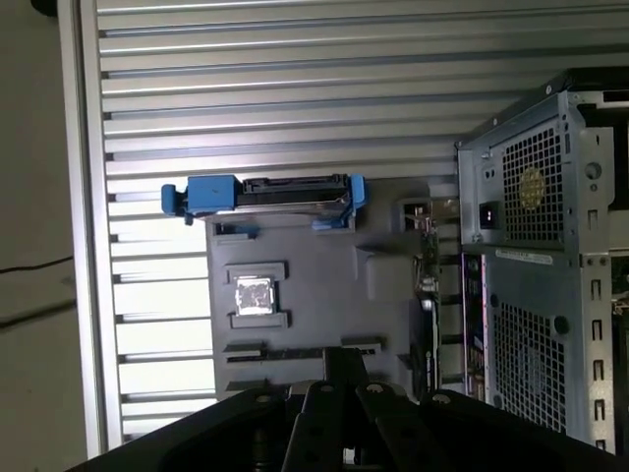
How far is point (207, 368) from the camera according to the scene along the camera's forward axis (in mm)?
380

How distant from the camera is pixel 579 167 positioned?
20.8cm

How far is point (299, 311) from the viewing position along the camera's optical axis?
1.223 feet

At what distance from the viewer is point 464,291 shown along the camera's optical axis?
0.371m

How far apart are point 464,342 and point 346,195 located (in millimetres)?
231

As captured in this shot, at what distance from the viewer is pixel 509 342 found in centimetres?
28.9

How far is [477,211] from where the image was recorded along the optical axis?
0.366 m

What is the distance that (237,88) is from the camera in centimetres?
37.8

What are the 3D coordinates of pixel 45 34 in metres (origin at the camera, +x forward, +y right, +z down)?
(1.187, -0.832, -0.633)

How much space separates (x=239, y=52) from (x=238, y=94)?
0.041 metres

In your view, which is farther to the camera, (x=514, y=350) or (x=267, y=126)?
(x=267, y=126)

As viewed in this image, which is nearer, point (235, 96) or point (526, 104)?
point (526, 104)

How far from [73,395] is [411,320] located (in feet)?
4.086

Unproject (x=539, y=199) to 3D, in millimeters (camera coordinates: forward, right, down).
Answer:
(270, 157, -29)

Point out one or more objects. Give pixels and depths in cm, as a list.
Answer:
- open computer case (531,256): 25.6 cm
- grey holder tray (324,266): 37.2 cm
- ram (429,285): 30.8 cm
- hard drive (286,190): 22.5 cm
- square silver processor chip (254,296): 36.1 cm

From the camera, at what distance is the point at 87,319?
37.7cm

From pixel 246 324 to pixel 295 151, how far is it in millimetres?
171
